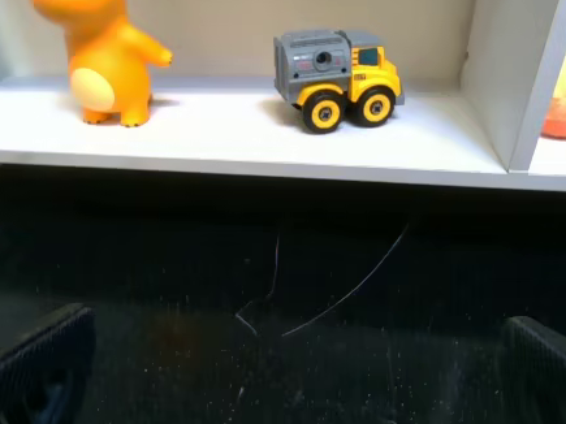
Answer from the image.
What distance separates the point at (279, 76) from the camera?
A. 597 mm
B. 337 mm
B.
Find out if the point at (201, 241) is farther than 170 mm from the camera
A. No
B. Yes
B.
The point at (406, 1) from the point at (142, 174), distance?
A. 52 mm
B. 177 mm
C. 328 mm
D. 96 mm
C.
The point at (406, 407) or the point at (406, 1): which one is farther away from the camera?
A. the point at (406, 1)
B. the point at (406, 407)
A.
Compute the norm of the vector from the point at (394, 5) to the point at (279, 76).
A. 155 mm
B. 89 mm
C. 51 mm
A.
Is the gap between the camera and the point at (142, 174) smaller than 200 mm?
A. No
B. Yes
A.
